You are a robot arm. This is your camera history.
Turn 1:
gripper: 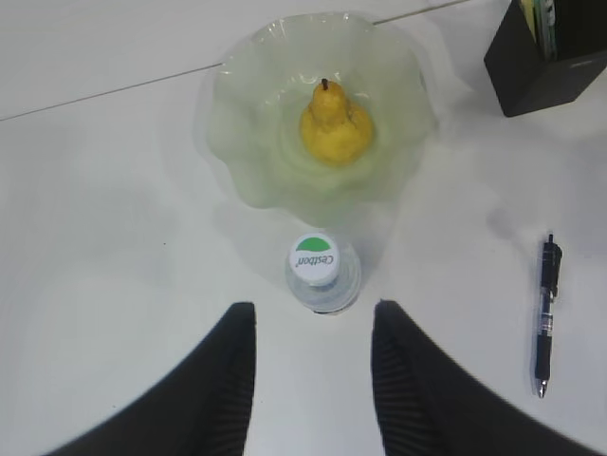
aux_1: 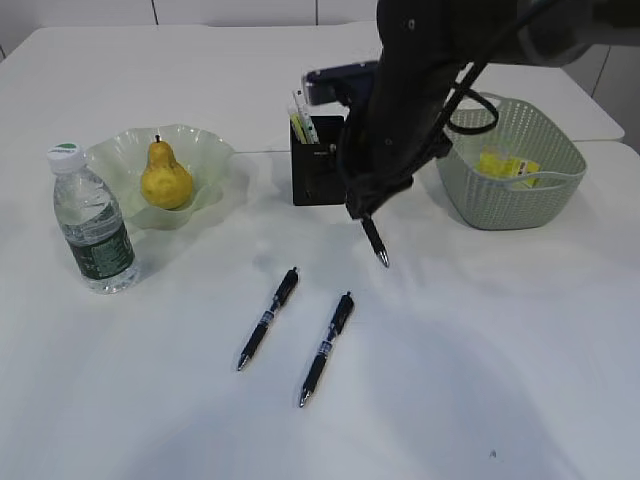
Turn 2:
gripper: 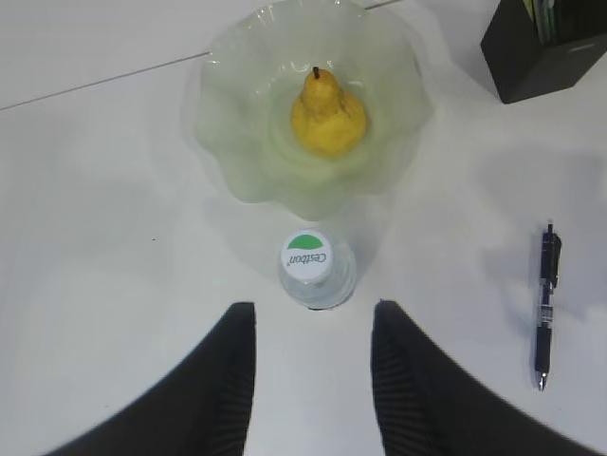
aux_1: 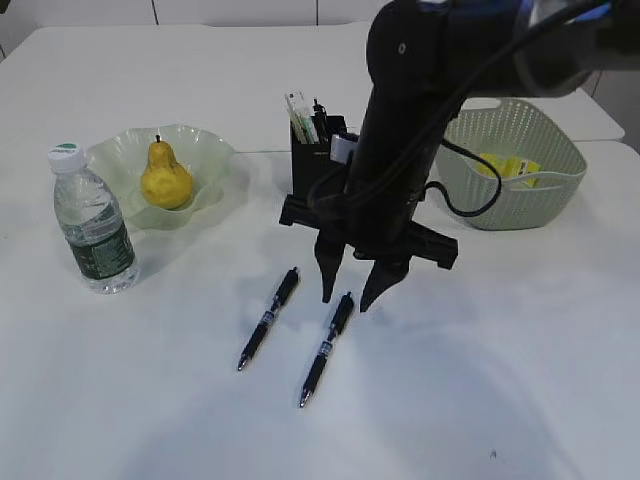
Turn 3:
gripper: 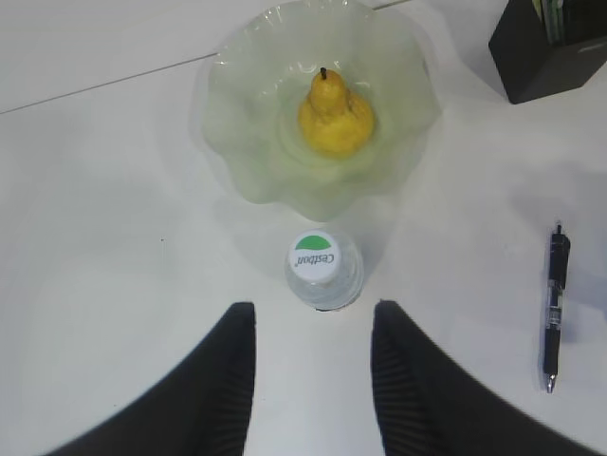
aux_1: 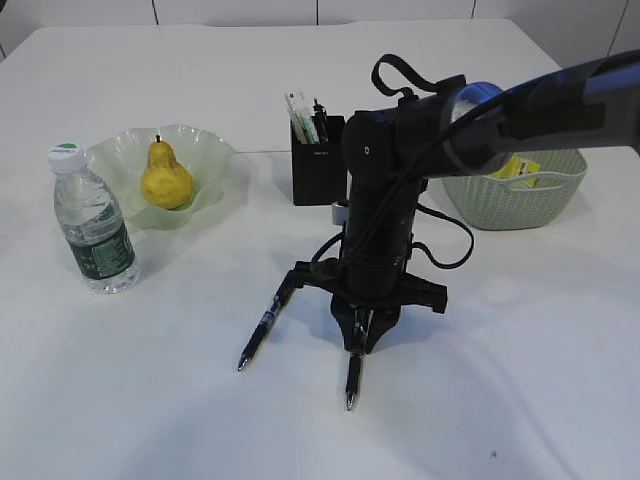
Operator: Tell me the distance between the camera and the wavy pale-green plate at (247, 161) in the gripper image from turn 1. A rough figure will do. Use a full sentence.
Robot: Along the camera's viewing axis, the wavy pale-green plate at (247, 161) in the gripper image from turn 1 is 46 cm out.
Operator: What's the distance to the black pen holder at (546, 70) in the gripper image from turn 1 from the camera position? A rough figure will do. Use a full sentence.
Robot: The distance from the camera to the black pen holder at (546, 70) in the gripper image from turn 1 is 40 cm.
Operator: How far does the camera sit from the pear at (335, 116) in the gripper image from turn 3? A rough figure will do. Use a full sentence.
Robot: The picture puts the pear at (335, 116) in the gripper image from turn 3 at a depth of 41 cm.
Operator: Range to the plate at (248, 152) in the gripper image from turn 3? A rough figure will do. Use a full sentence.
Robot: The plate at (248, 152) in the gripper image from turn 3 has a depth from the camera of 46 cm.
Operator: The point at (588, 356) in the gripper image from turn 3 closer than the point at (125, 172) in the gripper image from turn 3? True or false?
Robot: true
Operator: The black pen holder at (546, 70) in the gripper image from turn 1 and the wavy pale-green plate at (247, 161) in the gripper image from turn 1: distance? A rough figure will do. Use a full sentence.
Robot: The vector from the black pen holder at (546, 70) in the gripper image from turn 1 to the wavy pale-green plate at (247, 161) in the gripper image from turn 1 has a length of 28 cm.
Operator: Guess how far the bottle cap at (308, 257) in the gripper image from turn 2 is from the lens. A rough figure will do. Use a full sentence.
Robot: The bottle cap at (308, 257) in the gripper image from turn 2 has a depth from the camera of 28 cm.
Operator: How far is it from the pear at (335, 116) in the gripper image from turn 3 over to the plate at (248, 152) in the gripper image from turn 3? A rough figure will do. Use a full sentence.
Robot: A straight line from the pear at (335, 116) in the gripper image from turn 3 to the plate at (248, 152) in the gripper image from turn 3 would be 10 cm long.
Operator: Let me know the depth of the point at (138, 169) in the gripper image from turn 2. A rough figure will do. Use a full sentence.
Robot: As far as I can tell, the point at (138, 169) in the gripper image from turn 2 is 50 cm from the camera.
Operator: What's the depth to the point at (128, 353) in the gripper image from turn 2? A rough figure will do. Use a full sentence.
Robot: The camera sees the point at (128, 353) in the gripper image from turn 2 at a depth of 45 cm.
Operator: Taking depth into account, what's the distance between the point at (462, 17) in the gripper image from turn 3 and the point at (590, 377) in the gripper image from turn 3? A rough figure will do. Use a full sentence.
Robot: The point at (462, 17) in the gripper image from turn 3 and the point at (590, 377) in the gripper image from turn 3 are 37 cm apart.
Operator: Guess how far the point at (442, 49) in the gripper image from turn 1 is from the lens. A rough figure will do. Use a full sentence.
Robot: From the lens, the point at (442, 49) in the gripper image from turn 1 is about 51 cm away.
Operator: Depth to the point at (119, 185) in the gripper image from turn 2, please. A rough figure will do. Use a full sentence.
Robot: The distance between the lens and the point at (119, 185) in the gripper image from turn 2 is 49 cm.
